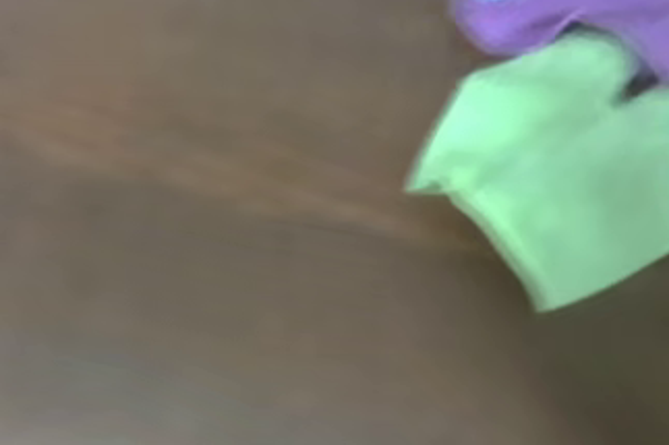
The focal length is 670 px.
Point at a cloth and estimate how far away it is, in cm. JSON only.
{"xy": [589, 183], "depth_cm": 41.7}
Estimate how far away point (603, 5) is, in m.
0.469
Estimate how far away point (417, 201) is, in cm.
44.6
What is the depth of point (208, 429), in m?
0.381
